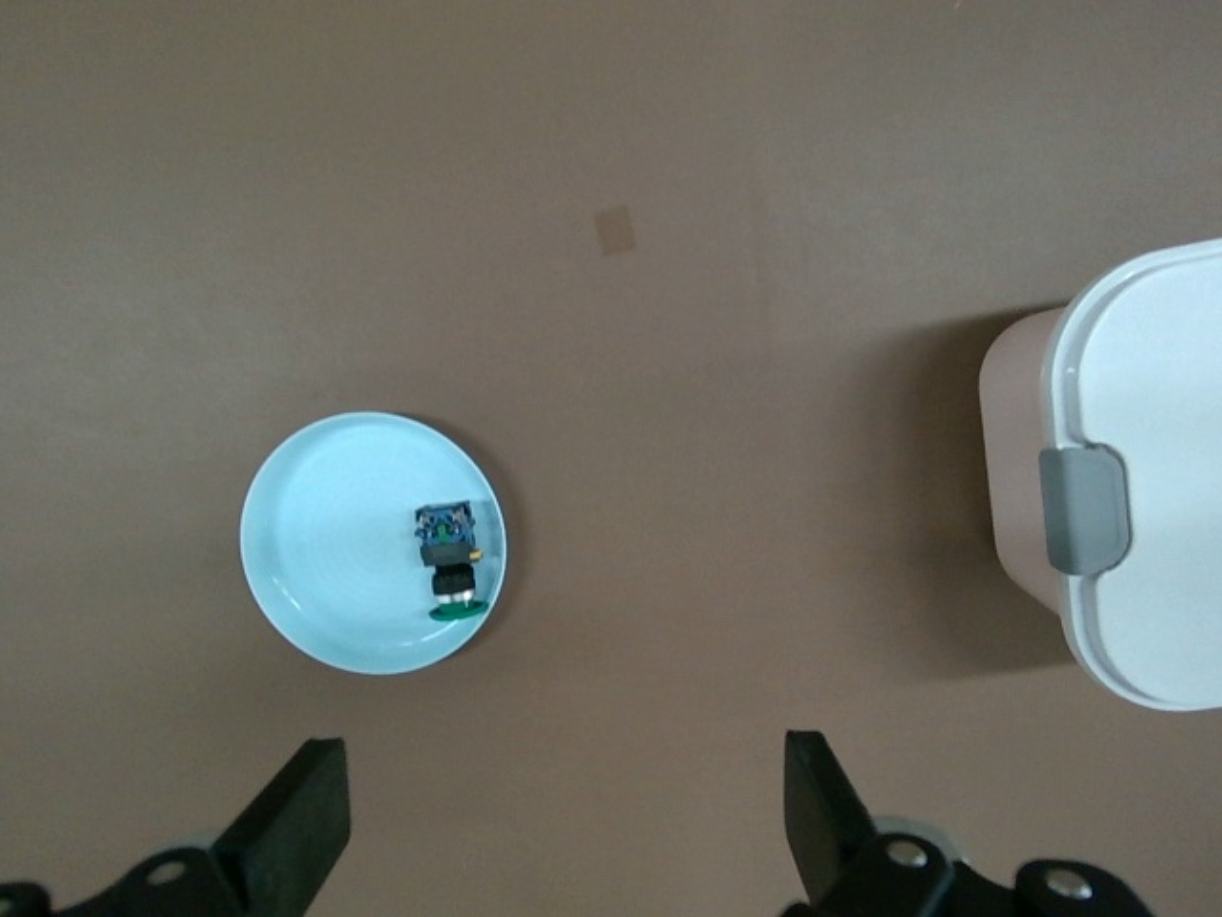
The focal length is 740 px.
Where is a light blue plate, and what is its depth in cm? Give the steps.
Pixel: (337, 574)
Edge pixels: (241, 543), (505, 543)
Size in the image = 505 - 241 = 264 px
Real size: about 18.2 cm
Depth = focal length * real size / size in the image = 740 * 18.2 / 264 = 51.0 cm
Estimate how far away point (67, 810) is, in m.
0.56
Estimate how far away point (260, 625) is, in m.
0.54
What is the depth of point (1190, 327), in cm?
35.2
